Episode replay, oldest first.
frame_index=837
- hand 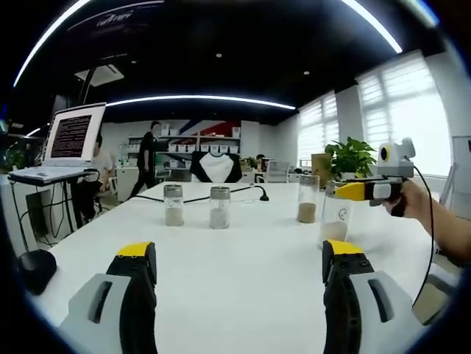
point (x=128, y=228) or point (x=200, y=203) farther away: point (x=200, y=203)
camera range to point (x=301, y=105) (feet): 12.5
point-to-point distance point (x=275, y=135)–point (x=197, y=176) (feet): 15.0
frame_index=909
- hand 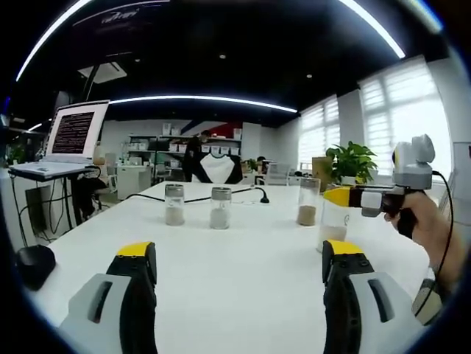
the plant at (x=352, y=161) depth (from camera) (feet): 2.5
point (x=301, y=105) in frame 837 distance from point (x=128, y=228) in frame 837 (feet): 15.0
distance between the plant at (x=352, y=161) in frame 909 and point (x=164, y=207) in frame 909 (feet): 3.2
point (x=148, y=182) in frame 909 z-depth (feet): 11.5
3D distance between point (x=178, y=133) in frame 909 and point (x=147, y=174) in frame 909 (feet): 6.2
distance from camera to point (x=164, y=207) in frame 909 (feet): 1.4
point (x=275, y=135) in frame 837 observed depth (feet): 17.4
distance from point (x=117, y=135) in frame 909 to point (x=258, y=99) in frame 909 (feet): 16.3
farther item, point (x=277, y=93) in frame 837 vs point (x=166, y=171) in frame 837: point (x=166, y=171) in frame 837
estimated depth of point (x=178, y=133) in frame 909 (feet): 15.6
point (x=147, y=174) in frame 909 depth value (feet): 11.4
